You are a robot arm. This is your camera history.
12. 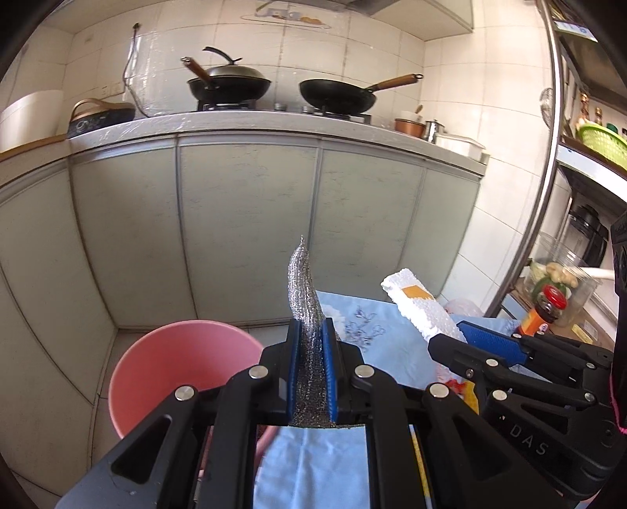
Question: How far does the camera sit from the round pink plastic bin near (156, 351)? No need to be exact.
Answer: 29 cm

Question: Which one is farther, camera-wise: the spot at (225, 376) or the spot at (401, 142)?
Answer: The spot at (401, 142)

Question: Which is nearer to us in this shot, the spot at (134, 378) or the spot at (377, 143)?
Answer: The spot at (134, 378)

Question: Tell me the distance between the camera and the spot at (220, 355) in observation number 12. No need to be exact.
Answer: 34 cm

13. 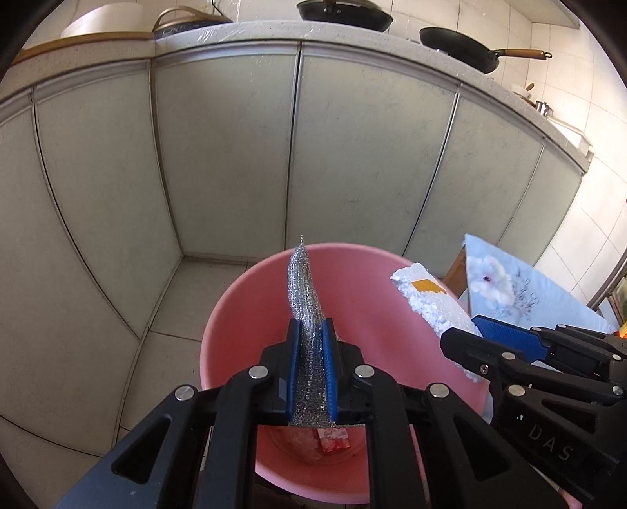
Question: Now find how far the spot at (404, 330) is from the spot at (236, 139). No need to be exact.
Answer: 56 cm

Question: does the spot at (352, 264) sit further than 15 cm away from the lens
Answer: Yes

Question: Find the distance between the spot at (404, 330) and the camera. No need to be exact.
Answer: 26 cm

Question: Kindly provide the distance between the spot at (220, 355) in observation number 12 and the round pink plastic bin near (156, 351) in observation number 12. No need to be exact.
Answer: 10 cm

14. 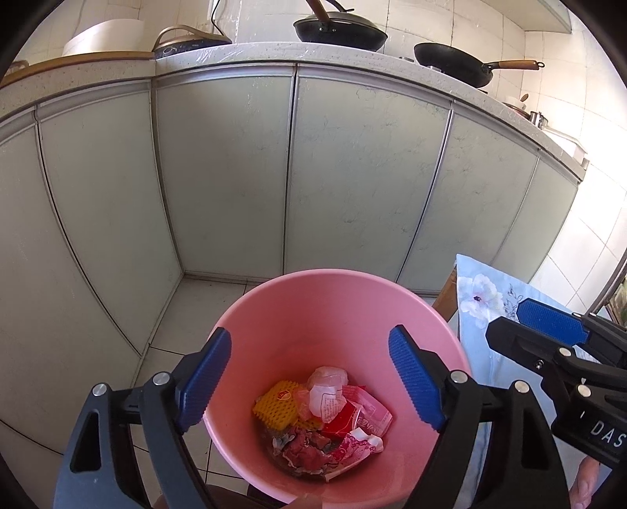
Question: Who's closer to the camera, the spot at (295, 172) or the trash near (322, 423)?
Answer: The trash near (322, 423)

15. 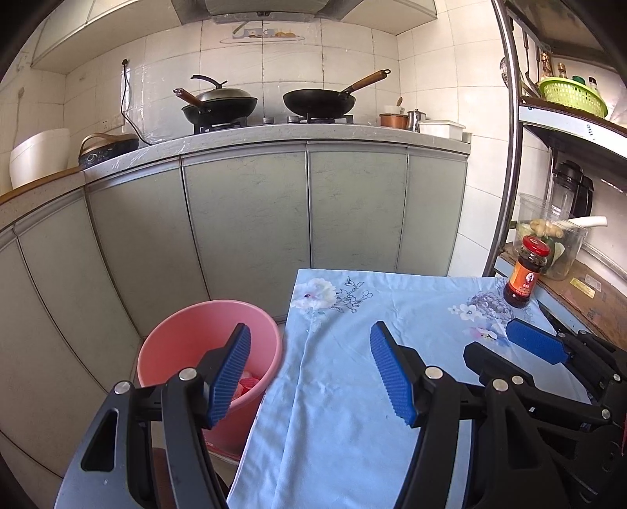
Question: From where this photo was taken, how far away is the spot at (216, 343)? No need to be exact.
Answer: 43 cm

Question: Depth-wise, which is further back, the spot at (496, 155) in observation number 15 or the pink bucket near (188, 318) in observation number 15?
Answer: The spot at (496, 155) in observation number 15

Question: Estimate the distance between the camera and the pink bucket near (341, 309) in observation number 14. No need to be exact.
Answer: 28 cm

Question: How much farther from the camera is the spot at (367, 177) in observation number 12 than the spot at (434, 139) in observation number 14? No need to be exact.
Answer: 21 cm

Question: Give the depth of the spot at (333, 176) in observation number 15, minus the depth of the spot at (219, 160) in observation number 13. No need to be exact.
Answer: 20 cm

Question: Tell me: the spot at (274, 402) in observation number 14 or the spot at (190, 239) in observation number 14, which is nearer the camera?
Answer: The spot at (274, 402) in observation number 14

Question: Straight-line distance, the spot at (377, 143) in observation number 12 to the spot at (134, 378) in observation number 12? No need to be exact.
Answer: 81 cm

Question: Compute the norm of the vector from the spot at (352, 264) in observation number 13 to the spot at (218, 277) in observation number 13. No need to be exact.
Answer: 65 cm

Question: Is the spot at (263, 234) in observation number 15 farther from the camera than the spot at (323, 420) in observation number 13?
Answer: Yes

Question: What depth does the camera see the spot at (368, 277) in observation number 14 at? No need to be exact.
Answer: 25 cm

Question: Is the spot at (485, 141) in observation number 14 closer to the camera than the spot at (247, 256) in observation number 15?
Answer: Yes

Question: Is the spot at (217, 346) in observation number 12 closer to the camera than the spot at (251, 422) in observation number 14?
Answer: No

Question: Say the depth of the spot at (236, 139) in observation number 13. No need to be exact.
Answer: 53 cm

